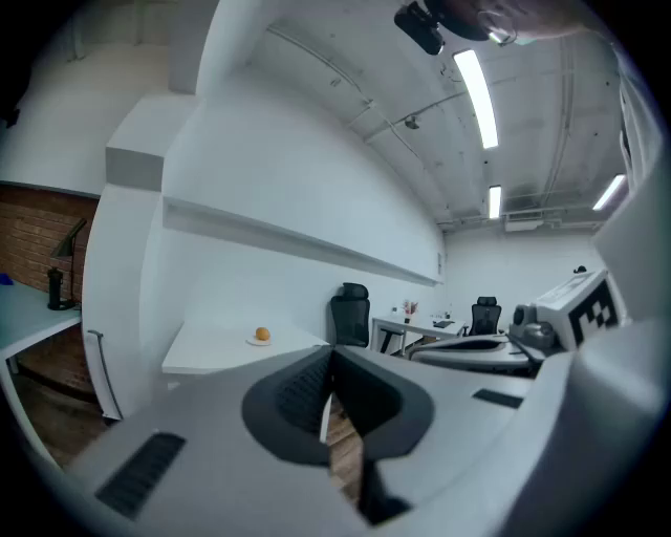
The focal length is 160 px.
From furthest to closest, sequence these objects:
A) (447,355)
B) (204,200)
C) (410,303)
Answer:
(410,303), (204,200), (447,355)

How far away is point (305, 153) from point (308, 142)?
0.161 meters

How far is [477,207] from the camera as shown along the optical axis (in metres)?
3.016

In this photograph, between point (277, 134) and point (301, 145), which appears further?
point (301, 145)

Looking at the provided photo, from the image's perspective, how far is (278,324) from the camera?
1173 millimetres

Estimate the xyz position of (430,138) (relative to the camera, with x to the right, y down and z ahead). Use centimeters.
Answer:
(138.6, -192.7, 174.8)

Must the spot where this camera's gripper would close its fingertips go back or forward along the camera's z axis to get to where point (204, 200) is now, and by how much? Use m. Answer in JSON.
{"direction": "forward", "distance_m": 0.621}

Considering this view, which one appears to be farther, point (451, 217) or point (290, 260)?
point (451, 217)

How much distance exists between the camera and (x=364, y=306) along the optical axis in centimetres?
166.2

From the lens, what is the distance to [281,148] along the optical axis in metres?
1.050

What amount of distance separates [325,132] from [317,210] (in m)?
0.951

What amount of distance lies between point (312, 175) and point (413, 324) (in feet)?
6.074

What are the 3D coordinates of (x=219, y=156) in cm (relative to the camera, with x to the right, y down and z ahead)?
(-75.9, -72.6, 75.7)

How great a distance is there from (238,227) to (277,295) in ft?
1.920

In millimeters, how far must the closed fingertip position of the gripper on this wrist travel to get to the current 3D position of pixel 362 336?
1600

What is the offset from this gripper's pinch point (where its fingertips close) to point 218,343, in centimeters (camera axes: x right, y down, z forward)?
(-59.6, 32.0, 52.7)

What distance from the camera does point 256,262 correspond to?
3.564 ft

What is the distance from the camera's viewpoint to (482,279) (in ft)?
11.291

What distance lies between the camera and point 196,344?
1.789 ft

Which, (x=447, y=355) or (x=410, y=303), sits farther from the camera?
(x=410, y=303)

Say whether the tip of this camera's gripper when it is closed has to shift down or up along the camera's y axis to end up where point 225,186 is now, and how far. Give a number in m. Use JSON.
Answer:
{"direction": "up", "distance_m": 0.571}

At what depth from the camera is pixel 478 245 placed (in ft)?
11.853

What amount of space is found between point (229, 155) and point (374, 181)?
65.69 inches

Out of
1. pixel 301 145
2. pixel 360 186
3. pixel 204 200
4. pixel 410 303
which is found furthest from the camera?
pixel 410 303

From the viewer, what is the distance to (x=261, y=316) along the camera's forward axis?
1.092m

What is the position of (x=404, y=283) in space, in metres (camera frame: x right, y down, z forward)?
(1.149, 0.258, 2.571)

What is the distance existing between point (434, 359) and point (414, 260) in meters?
2.778
